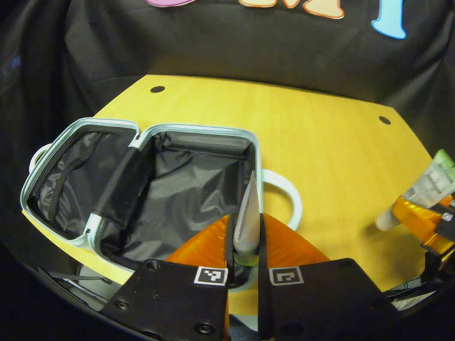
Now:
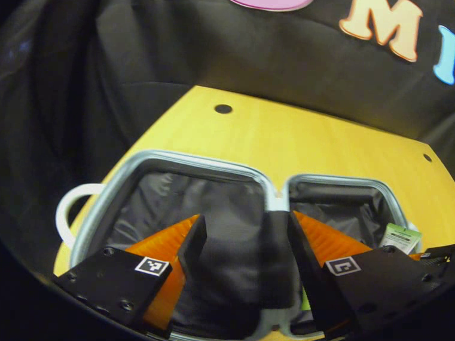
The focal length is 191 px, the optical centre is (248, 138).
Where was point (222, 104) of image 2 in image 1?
[159, 85]
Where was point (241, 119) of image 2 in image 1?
[168, 94]
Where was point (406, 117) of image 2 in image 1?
[354, 79]
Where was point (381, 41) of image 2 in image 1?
[290, 5]
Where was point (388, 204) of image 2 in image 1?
[256, 153]
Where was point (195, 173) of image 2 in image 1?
[105, 130]
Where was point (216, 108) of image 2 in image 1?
[152, 89]
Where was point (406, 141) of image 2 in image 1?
[360, 104]
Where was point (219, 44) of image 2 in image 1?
[151, 40]
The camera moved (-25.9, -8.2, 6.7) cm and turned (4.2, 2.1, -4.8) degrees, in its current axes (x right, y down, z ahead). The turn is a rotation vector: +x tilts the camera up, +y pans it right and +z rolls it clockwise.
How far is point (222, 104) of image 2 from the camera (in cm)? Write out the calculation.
Same point in image 1: (159, 85)
Lens distortion: too large to triangulate
Depth: about 57.0 cm
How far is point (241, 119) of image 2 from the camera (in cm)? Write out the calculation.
Same point in image 1: (168, 94)
Lens distortion: too large to triangulate
Depth: about 51.9 cm
